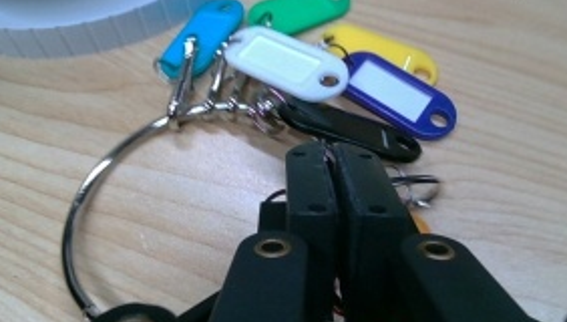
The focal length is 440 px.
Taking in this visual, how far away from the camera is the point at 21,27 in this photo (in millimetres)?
169

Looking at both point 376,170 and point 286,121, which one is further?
point 286,121

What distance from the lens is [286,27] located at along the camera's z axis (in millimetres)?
179

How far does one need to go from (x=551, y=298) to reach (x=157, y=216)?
0.403 feet

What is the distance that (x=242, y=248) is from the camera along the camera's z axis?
0.242ft

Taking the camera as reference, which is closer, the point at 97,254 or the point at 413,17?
the point at 97,254

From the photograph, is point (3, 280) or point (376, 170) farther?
point (3, 280)

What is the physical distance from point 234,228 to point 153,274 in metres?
0.028

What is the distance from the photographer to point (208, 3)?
0.188 metres

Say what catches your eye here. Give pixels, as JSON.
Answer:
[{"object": "key ring", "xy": [73, 216]}]

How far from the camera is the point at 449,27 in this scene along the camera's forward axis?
183 millimetres

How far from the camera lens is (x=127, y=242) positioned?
13.8 cm

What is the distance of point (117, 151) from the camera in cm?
15.5

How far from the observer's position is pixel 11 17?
0.173 meters

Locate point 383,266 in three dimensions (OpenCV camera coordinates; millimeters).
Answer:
(18, 19, 79)

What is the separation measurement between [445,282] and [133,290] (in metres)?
0.097

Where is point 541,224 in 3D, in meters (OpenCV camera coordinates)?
(0.083, 0.020, 0.137)

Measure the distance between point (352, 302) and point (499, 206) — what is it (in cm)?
8.4
